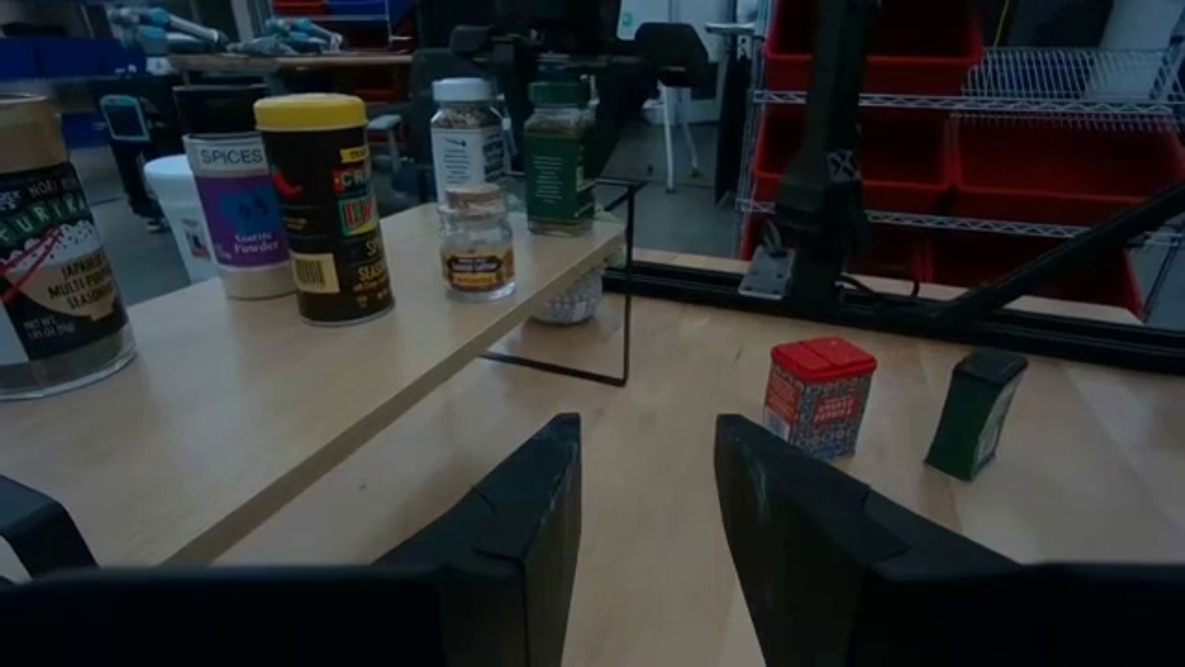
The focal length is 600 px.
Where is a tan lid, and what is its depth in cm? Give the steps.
Position in the image: (30, 128)
Opposite edges: (34, 97), (34, 167)
Size in the image = 167 − 97 = 70 px
True size ≈ 2.6 cm
Depth = focal length × true size / size in the image = 600 × 2.6 / 70 = 22.3 cm
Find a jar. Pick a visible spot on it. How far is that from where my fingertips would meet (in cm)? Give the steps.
Where the fingertips would meet: pixel (652, 443), depth ≈ 11.0 cm
Jar: pixel (474, 223), depth ≈ 32.4 cm
Ahead = object depth − fingertip depth = 32.4 − 11.0 = 21.4 cm
Right of the fingertips ≈ -7.6 cm
Down from the fingertips ≈ -8.1 cm
Total distance = √(ahead² + right² + down²) = √(21.4² + (-7.6)² + (-8.1)²) = 24.1 cm
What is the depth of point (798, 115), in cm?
185.2
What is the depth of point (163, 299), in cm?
33.4
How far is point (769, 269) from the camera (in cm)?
74.8
